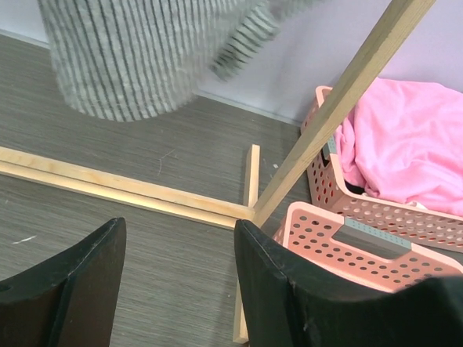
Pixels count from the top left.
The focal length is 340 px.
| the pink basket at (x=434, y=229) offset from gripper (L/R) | Right: 33.1 cm |
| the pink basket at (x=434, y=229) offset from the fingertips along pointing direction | 15.5 cm |
